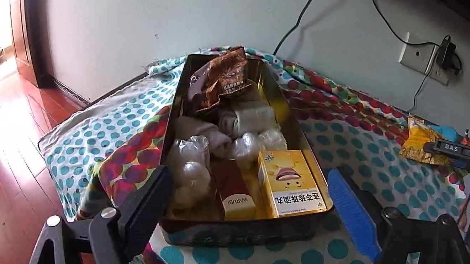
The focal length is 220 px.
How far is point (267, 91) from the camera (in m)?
0.40
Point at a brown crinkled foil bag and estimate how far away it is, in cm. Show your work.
Location: (222, 77)
Edge pixels: (186, 97), (247, 64)
Apparent size = √((247 - 186)² + (97 - 64)²) = 69 px
True size ≈ 9.2 cm
Distance = focal length · true size / apparent size = 220 · 9.2 / 69 = 29.3 cm
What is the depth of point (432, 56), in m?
0.40
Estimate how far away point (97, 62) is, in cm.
86.3
